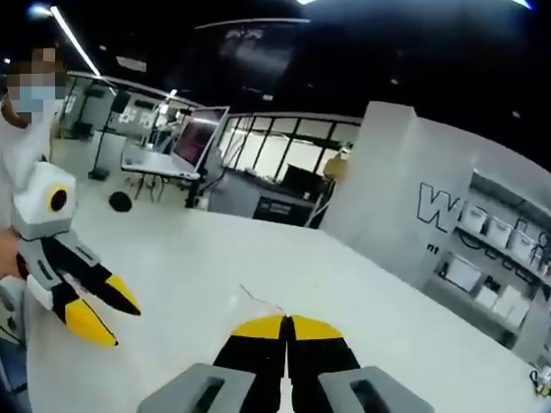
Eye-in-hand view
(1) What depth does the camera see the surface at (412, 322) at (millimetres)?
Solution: Close to 449 mm.
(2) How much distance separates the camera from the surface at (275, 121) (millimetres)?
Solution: Somewhere near 5070 mm.
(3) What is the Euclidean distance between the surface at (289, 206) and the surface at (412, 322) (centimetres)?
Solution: ~227.8 cm
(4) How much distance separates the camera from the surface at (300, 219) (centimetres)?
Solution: Around 291.1 cm.
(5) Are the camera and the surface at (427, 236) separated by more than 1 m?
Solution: yes
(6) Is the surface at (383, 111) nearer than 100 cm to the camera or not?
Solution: no
